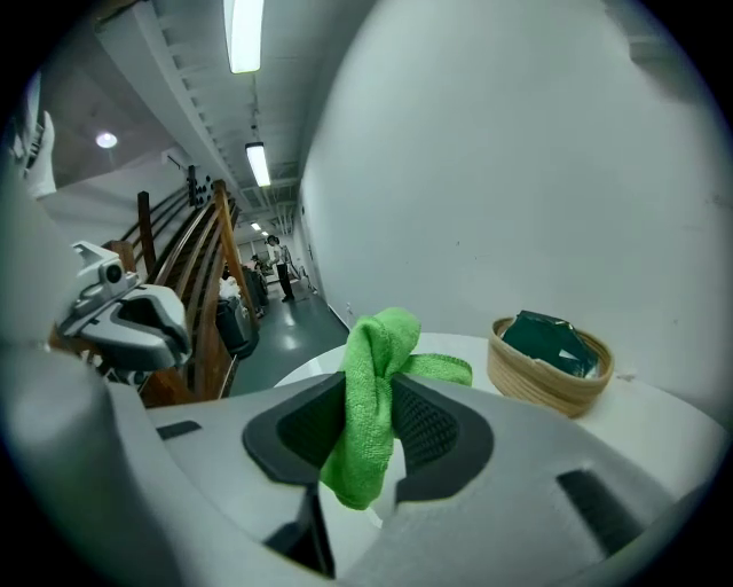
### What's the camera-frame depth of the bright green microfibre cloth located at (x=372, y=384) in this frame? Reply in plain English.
0.10 meters, roughly.

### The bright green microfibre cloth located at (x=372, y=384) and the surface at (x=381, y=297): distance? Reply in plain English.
~0.88 meters

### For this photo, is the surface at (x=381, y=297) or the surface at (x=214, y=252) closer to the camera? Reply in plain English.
Should be the surface at (x=381, y=297).

